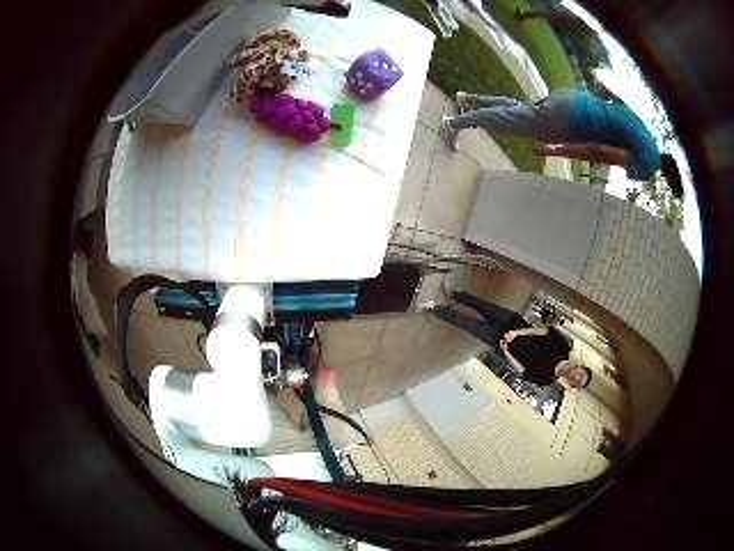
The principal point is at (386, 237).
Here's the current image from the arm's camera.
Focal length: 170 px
Camera distance of the grapes at (290,111)? Reply in plain English.

Estimated at 17 cm.

Estimate how far from the lens the paved floor at (436,345) is. Reply in plain English.

Close to 230 cm.

Next, the distance between the paved floor at (436,345) and the grapes at (290,111). Reply in plain English.

278 cm or so.

Estimate the camera's range to point (427,113). Reply in plain English.

Its depth is about 106 cm.

distance point (446,334) and point (430,164)
Reply in plain English.

Around 221 cm, point to point.

I'm wondering how far point (241,157) is from point (427,113). Reply in plain English.

Approximately 136 cm.

How much distance separates the camera from point (430,164)? Reply in plain English.

The camera is 122 cm from point (430,164).

